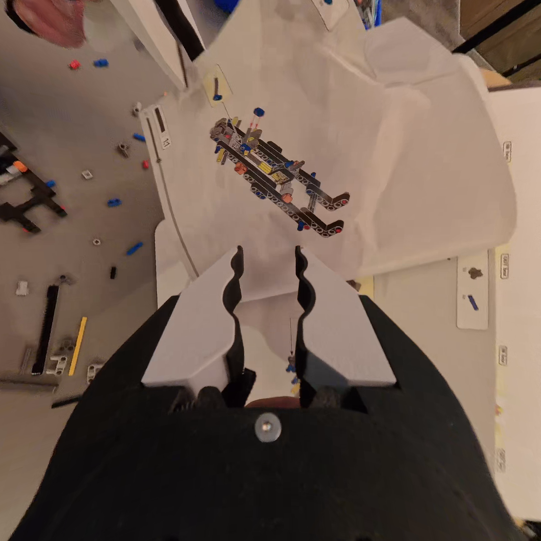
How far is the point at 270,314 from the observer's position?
187 millimetres

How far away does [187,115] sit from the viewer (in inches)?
7.72

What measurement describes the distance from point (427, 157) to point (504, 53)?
12.870 ft

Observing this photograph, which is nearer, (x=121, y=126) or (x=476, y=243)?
(x=476, y=243)

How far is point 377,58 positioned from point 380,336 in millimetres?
198

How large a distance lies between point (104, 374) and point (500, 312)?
8.44 inches

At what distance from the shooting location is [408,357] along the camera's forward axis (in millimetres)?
69

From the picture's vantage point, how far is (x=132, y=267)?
315 millimetres

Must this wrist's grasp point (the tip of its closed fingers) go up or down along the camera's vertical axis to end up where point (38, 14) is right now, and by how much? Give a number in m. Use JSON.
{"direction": "up", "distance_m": 0.182}

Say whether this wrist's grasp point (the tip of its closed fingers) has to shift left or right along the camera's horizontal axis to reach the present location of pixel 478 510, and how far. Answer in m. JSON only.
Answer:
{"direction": "right", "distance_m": 0.037}

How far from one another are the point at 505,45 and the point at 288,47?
3792 mm

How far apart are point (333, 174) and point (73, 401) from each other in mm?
390

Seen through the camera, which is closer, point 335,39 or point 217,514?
point 217,514

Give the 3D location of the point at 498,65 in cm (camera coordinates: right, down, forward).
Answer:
(252.5, -226.9, 251.5)

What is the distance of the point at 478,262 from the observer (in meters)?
0.147

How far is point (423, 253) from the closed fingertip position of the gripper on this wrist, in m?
0.093

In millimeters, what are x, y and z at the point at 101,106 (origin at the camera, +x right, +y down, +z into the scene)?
(-220, -214, 296)

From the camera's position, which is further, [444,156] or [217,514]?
[444,156]

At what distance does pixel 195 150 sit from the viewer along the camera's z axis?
18.9 cm

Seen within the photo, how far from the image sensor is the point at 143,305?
32.2 cm

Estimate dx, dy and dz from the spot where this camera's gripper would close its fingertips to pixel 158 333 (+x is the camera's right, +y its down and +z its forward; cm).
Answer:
(-3.8, 3.6, -7.6)

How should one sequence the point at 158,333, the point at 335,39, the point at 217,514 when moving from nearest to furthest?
the point at 217,514 < the point at 158,333 < the point at 335,39

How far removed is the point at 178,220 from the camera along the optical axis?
181mm

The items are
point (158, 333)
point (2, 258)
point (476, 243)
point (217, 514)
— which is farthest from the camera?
point (2, 258)

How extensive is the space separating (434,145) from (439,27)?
9.918 ft

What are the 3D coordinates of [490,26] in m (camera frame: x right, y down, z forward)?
(1.025, -1.136, 1.058)

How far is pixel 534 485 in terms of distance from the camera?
0.500 ft
